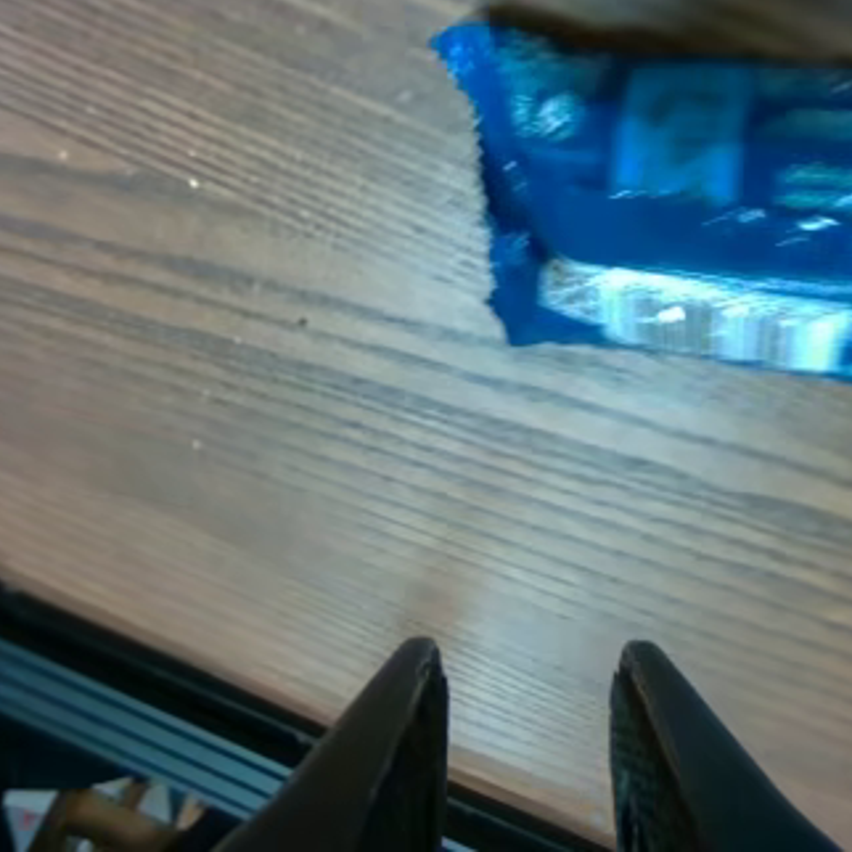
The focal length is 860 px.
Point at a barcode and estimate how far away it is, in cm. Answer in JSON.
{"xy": [657, 310], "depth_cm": 14.4}
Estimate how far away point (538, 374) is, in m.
0.190
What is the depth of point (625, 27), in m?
0.143
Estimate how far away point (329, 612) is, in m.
0.268
